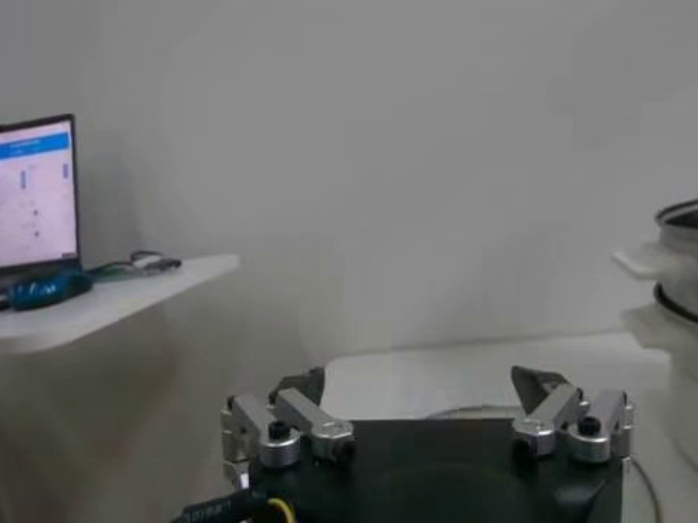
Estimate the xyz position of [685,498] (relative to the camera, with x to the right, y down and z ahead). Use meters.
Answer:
(0.278, 0.196, 0.355)

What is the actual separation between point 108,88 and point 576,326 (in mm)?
861

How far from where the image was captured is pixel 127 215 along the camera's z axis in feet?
2.809

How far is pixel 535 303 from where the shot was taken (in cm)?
72.1

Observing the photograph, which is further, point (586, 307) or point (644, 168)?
point (586, 307)

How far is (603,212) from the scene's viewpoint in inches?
26.36

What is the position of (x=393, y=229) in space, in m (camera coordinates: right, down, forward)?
(0.072, -0.051, 0.750)

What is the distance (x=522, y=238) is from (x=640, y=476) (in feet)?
1.287

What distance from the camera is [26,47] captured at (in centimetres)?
83.4

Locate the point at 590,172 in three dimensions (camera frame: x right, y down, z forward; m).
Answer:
(0.360, -0.132, 0.663)

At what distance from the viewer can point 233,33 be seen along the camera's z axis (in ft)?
2.450

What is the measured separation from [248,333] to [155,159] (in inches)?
13.13

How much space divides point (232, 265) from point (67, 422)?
590 mm

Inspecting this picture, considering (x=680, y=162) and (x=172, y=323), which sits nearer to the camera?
(x=680, y=162)

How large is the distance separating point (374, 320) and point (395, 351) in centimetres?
6.3

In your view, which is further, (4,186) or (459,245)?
(4,186)

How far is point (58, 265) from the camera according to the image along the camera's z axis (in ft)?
2.459

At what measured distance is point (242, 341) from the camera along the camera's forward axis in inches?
33.60

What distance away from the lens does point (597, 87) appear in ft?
2.090

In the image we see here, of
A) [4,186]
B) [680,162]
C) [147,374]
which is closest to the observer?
[680,162]

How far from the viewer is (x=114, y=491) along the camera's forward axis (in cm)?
98.7

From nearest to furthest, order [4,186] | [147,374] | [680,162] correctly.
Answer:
[680,162]
[4,186]
[147,374]

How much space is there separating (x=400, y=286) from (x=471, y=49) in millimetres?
376
